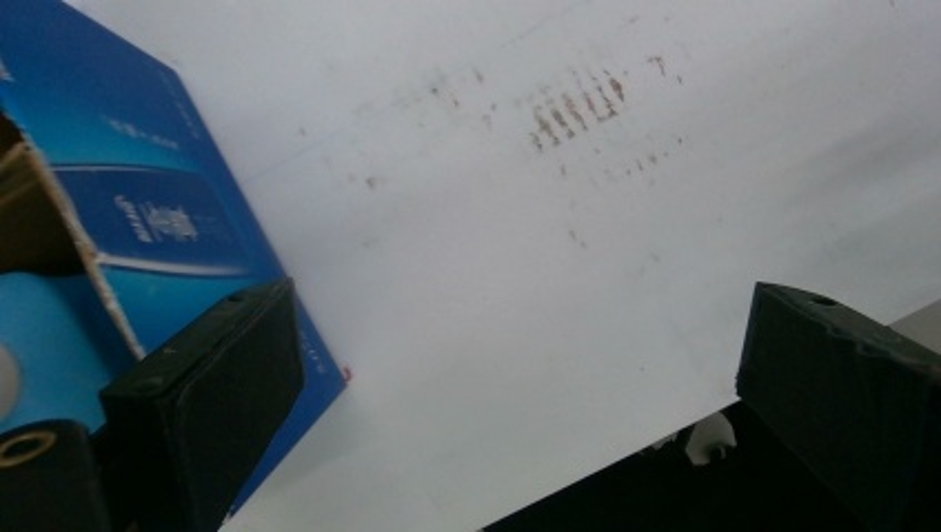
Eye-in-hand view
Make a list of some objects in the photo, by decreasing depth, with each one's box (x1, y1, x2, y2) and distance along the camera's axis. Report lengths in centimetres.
- small white object: [686, 412, 737, 466]; 50.6 cm
- blue cardboard box: [0, 0, 344, 501]; 20.2 cm

